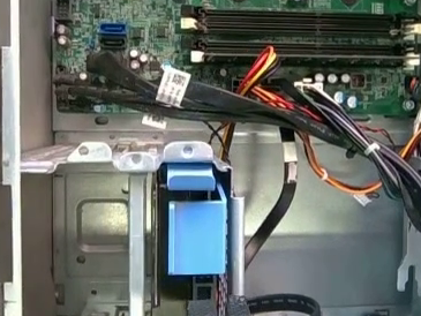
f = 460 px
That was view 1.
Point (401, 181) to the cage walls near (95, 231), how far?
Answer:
Around 7.7 inches
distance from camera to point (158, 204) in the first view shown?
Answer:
Around 6.6 inches
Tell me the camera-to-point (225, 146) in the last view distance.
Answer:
Around 10.1 inches
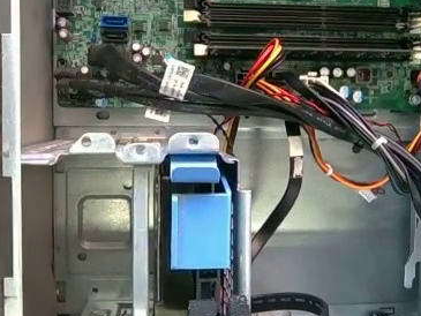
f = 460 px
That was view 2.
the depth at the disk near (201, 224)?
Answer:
Around 6.3 inches
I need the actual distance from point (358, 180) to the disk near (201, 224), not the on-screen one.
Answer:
Around 7.9 inches
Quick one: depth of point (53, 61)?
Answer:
Around 11.0 inches
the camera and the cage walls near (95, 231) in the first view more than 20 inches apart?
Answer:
No
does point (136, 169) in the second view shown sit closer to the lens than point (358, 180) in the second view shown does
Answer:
Yes
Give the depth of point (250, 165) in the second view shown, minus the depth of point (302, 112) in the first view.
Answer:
2.6 inches
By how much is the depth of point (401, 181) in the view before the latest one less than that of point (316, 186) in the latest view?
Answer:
3.0 inches
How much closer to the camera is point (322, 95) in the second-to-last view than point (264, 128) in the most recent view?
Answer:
1.8 inches
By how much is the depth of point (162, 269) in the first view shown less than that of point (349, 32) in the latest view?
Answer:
5.1 inches
